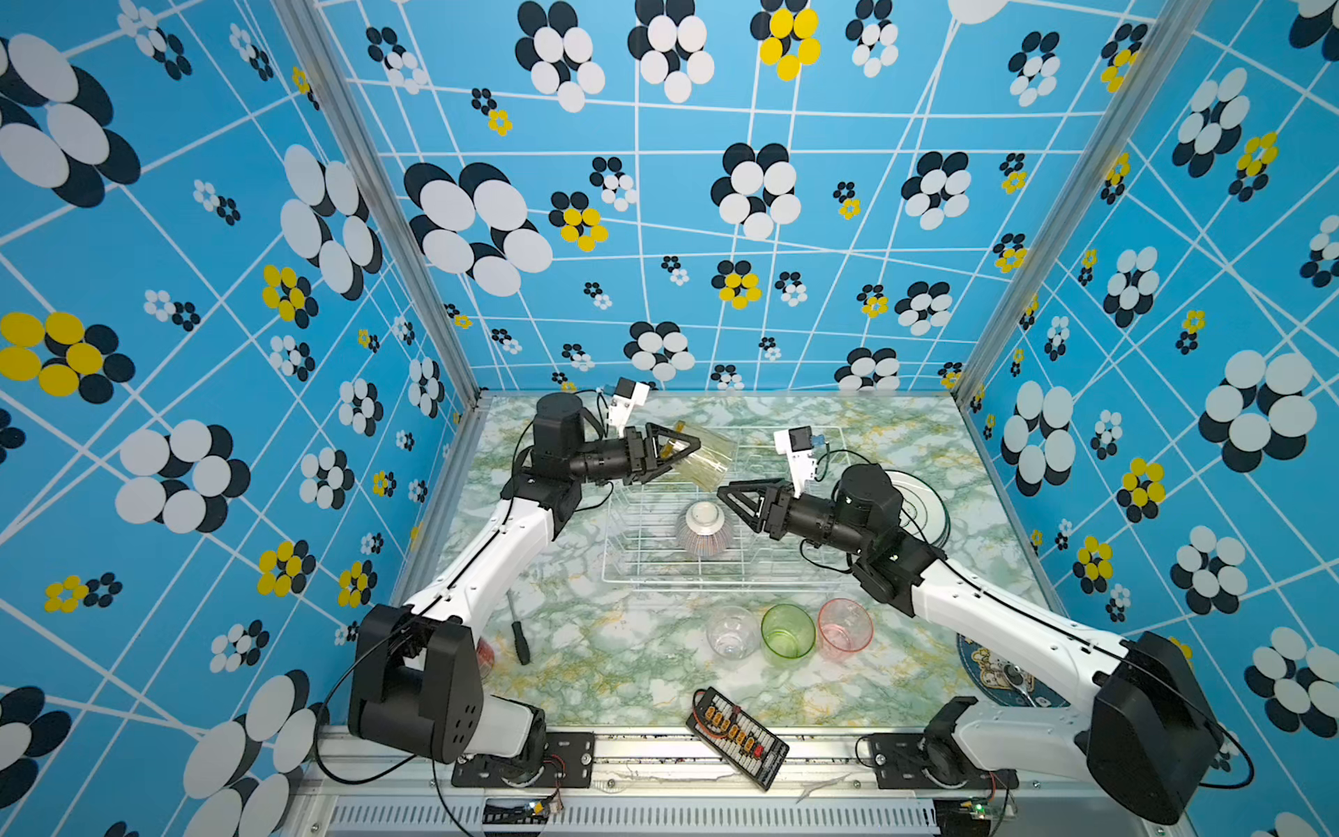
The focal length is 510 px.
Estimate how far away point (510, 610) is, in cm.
89.6
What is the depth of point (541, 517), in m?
0.58
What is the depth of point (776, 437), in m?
0.68
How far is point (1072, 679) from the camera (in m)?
0.44
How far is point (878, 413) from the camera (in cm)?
119.0
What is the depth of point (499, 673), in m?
0.84
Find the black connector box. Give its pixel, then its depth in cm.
(750, 749), 74.7 cm
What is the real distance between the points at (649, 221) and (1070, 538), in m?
0.96
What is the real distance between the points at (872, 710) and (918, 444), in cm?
57.3
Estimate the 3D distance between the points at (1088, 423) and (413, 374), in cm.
125.5
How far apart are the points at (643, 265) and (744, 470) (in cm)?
46.8
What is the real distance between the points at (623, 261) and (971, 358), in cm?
81.4
